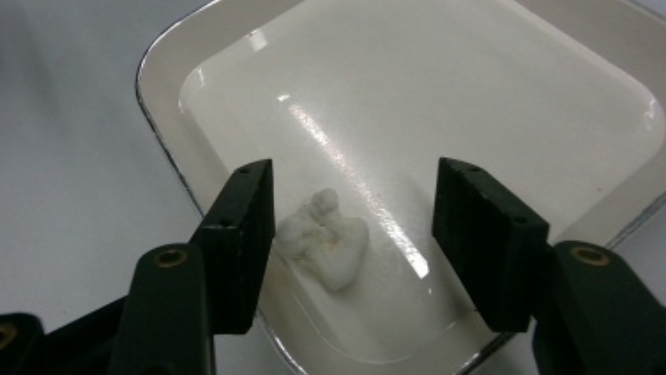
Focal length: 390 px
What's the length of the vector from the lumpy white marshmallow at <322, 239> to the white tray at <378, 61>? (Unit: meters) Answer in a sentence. The estimated distance from the white tray at <378, 61> to the lumpy white marshmallow at <322, 239> is 0.076 meters.
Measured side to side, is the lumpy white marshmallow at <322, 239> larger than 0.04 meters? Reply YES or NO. NO
